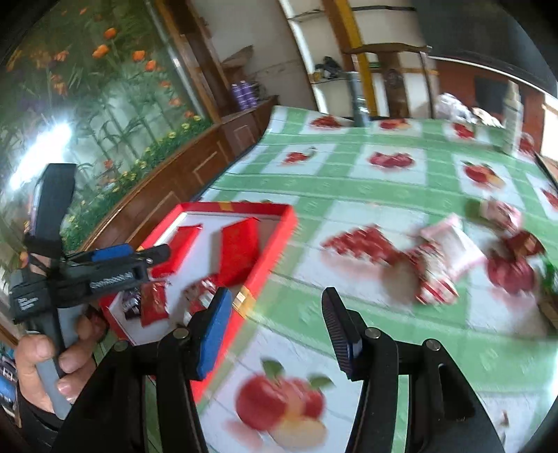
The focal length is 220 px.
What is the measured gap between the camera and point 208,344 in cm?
7.5

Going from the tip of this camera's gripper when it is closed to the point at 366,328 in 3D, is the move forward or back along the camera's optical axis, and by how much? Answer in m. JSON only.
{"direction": "back", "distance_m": 0.050}

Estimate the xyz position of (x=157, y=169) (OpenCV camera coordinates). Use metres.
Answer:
(-0.627, -0.349, 0.972)

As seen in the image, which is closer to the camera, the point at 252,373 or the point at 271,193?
the point at 252,373

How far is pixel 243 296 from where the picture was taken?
0.204m

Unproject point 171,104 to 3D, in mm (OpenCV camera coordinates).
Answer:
(-648, -813, 1029)

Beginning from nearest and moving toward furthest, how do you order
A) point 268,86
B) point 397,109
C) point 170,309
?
point 170,309 → point 397,109 → point 268,86

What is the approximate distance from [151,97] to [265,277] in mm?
1304

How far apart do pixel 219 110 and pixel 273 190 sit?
138.4 cm

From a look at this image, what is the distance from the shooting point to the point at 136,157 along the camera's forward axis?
91.4cm

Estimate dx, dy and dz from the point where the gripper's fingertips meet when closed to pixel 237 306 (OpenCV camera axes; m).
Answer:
(-0.038, 0.031, 0.068)

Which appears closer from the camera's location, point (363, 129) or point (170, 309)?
point (170, 309)

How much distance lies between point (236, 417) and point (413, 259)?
0.228 meters

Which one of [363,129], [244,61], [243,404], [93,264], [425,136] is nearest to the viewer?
[93,264]

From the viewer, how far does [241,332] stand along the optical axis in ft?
0.675

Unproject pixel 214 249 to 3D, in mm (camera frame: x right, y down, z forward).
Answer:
(-90, 20, 303)

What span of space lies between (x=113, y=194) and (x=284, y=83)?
1.438 meters

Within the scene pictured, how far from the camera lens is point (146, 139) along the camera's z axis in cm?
95.5

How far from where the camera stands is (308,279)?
22.7 cm

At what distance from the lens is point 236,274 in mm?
242

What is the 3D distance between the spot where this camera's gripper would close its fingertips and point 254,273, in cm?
9.1

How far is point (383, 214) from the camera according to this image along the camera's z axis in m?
0.252

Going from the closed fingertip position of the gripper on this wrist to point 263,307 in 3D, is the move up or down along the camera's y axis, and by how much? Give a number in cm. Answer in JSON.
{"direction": "down", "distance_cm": 3.9}

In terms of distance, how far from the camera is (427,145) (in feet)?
1.102

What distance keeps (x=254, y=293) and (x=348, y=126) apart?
1.635 ft

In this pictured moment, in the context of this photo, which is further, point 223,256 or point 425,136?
point 425,136

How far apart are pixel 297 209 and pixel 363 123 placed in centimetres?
35.5
